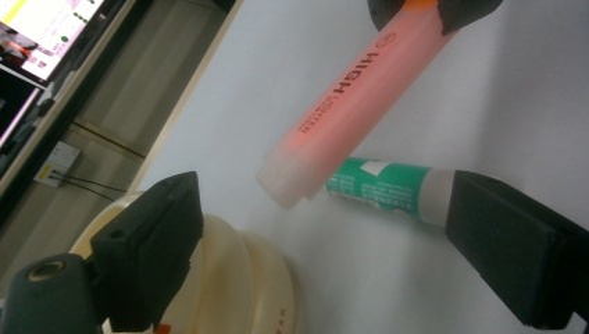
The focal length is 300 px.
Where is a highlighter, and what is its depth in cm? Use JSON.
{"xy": [338, 121], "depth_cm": 9.5}
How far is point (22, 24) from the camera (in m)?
1.428
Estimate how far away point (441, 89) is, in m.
0.180
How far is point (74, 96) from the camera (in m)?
1.208
